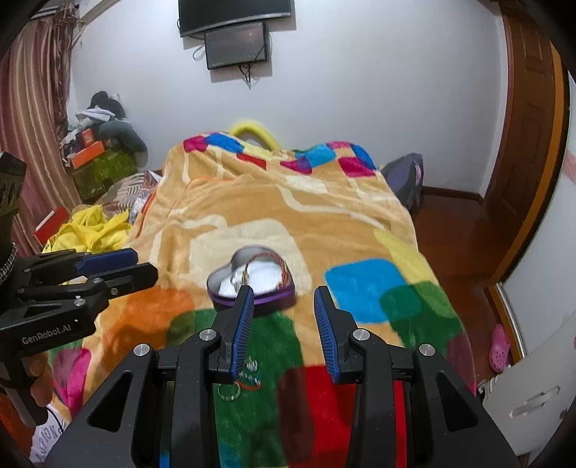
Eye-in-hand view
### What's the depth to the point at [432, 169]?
Approx. 1.412 m.

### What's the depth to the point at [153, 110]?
Approx. 1.305 m.

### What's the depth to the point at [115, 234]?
Approx. 0.530 m.

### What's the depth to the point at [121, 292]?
Approx. 0.114 m.

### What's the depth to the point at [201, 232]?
Approx. 0.378 m.

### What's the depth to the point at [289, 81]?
Approx. 1.164 m.

